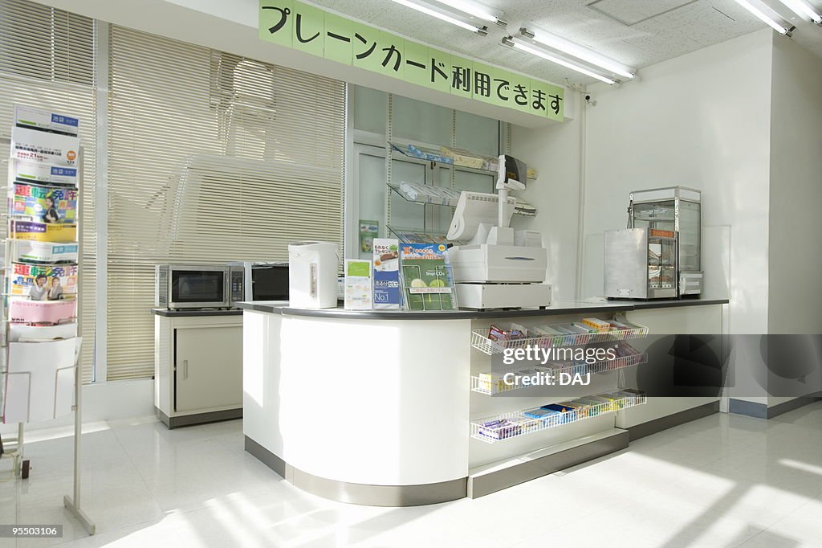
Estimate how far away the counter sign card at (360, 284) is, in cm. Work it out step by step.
Endpoints: (358, 259), (358, 310)
Physical span ~ 29.0 cm
Apparent span = 310 - 259 = 51 px
Focal length ~ 540 px
Distance = focal length * physical span / apparent span = 540 * 29.0 / 51 = 307.1 cm
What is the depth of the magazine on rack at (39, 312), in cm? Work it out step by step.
Endpoints: (9, 312), (76, 312)
Physical span ~ 31.1 cm
Apparent span = 76 - 9 = 67 px
Distance = focal length * physical span / apparent span = 540 * 31.1 / 67 = 250.7 cm
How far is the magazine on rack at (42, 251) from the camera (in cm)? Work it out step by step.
Endpoints: (6, 249), (78, 253)
Physical span ~ 33.4 cm
Apparent span = sqrt((78 - 6)**2 + (253 - 249)**2) = 72 px
Distance = focal length * physical span / apparent span = 540 * 33.4 / 72 = 250.5 cm
